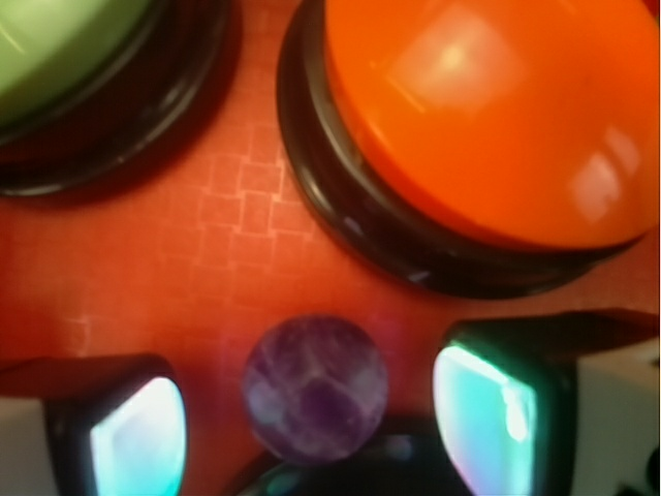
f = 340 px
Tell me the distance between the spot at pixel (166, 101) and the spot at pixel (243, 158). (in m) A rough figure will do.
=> About 0.02 m
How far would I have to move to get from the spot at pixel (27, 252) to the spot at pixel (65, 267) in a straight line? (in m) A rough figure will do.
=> About 0.01 m
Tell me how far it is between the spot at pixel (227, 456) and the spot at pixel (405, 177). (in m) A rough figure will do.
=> About 0.07 m
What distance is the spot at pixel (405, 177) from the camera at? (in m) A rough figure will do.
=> About 0.05 m
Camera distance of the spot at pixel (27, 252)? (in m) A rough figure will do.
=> About 0.08 m
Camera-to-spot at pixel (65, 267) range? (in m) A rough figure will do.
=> About 0.08 m
